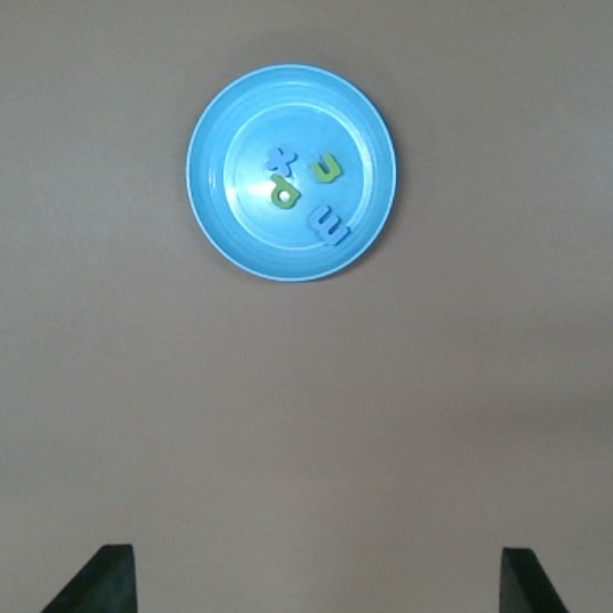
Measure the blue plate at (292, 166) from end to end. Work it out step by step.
True span ≈ 19.9 cm
Opposite edges: (291, 64), (291, 280)
Apparent span = 280 - 64 = 216 px
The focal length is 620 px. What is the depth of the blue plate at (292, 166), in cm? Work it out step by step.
Depth = focal length × true span / apparent span = 620 × 19.9 / 216 = 57.1 cm
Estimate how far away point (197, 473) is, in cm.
65.9
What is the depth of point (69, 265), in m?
0.628
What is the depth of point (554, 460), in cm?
64.4
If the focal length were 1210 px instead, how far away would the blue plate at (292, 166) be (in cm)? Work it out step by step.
Depth = focal length × true span / apparent span = 1210 × 19.9 / 216 = 111.5 cm
